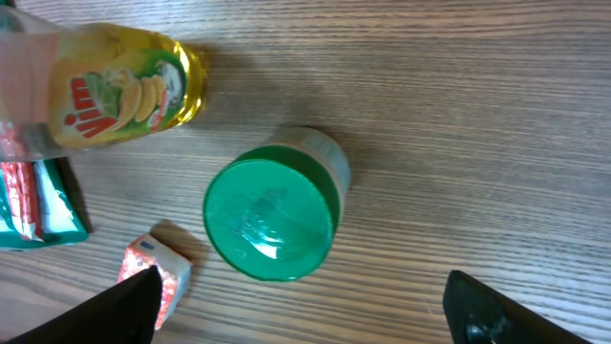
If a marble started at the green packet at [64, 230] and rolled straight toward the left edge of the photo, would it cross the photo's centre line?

no

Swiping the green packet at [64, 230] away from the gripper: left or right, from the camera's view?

left

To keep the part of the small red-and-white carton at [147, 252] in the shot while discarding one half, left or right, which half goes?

right

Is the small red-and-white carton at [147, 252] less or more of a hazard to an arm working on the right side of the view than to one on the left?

less

